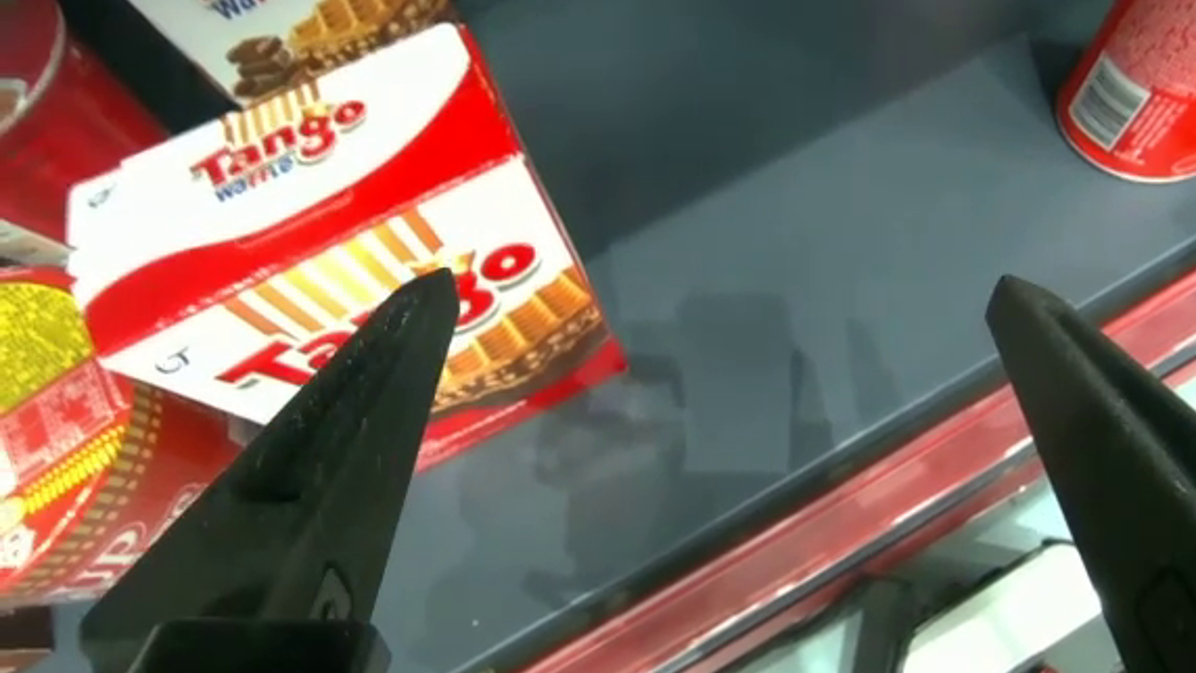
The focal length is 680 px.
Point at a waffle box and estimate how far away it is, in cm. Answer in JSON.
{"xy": [254, 230], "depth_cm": 14.5}
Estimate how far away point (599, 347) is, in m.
0.246
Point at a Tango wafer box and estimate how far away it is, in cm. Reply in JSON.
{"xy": [272, 13], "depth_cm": 25.2}
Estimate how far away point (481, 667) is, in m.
0.237
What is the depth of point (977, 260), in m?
0.275
